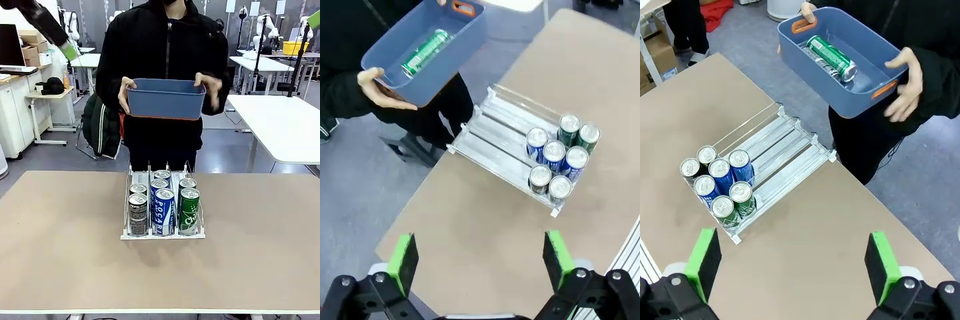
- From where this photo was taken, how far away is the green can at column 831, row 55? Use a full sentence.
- The green can at column 831, row 55 has a depth from the camera of 0.614 m.
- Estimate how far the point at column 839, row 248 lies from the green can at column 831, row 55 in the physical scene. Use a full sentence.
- The Euclidean distance from the green can at column 831, row 55 to the point at column 839, row 248 measures 0.484 m.
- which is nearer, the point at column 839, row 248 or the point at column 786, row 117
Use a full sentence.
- Depth-wise, of the point at column 839, row 248 and the point at column 786, row 117, the nearer is the point at column 839, row 248.
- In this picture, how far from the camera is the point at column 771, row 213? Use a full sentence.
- The camera depth at the point at column 771, row 213 is 0.733 m.
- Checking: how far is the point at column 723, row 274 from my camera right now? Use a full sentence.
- The z-distance from the camera to the point at column 723, row 274 is 0.646 m.
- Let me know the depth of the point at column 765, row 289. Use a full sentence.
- The camera is separated from the point at column 765, row 289 by 0.636 m.
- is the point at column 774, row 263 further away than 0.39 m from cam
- yes
